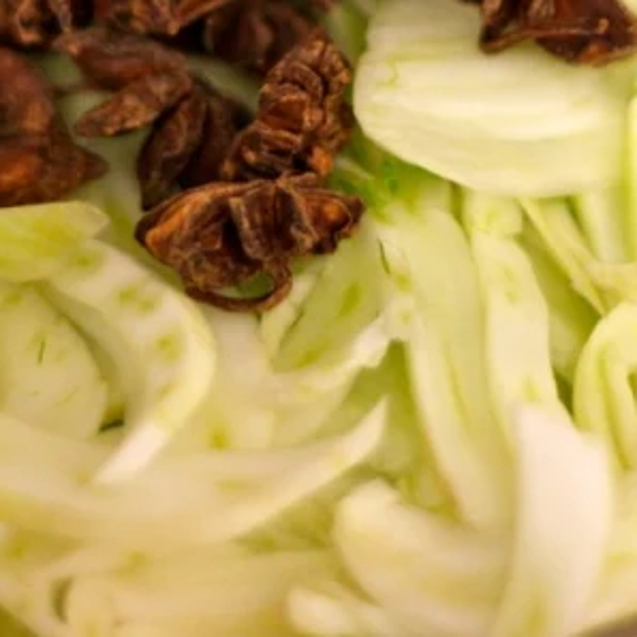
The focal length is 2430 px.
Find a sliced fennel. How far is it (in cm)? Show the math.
Pixel: (486, 103)
Opposite edges: (364, 54), (620, 159)
Span in the image = √((620 - 364)² + (159 - 54)²) = 277 px
Real span ≈ 2.9 cm
Depth = focal length · real span / span in the image = 2430 · 2.9 / 277 = 25.4 cm
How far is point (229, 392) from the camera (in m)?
0.235
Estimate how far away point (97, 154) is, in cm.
25.7
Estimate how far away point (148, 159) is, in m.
0.251
